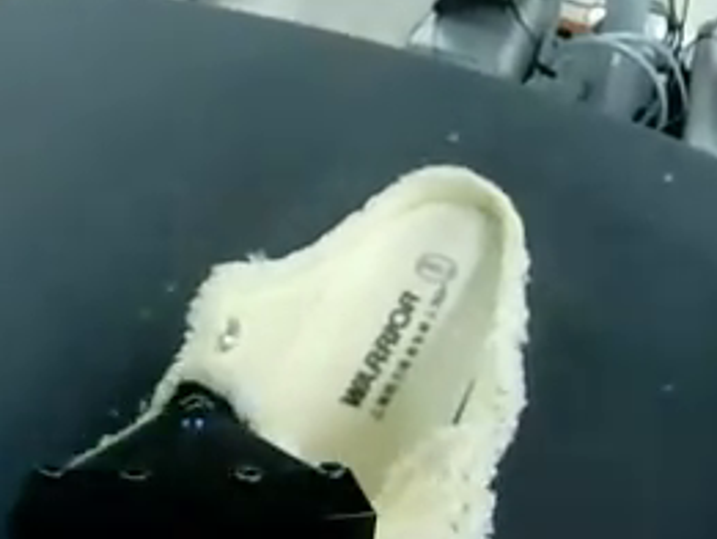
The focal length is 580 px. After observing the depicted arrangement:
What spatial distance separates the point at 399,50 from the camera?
0.37 metres

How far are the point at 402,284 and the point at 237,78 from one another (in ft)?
0.70

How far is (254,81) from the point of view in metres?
0.36

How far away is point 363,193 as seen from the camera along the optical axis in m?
0.30

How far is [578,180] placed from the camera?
0.953 feet

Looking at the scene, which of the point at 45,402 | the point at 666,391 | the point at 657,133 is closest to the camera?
the point at 666,391

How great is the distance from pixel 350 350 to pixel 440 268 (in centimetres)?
5.1

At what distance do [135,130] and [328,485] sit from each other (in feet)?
1.05

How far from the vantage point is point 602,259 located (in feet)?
0.87

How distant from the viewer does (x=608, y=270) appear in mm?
260

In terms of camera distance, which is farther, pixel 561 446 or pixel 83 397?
pixel 83 397

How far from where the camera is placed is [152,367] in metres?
0.25

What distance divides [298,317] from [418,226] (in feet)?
0.25

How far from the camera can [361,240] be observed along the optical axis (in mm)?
222

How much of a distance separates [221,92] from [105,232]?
12.4cm

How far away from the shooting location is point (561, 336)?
24.6 cm

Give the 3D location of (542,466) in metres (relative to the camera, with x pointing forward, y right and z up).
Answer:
(0.217, 0.077, -0.078)

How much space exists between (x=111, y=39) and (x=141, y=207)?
20.7 centimetres

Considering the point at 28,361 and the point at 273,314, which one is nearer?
the point at 273,314

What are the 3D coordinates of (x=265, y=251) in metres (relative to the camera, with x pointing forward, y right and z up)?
(0.286, -0.046, 0.009)

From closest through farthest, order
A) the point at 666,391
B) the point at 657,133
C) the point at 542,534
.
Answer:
1. the point at 542,534
2. the point at 666,391
3. the point at 657,133

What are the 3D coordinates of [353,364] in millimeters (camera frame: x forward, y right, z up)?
(211, -1, -34)
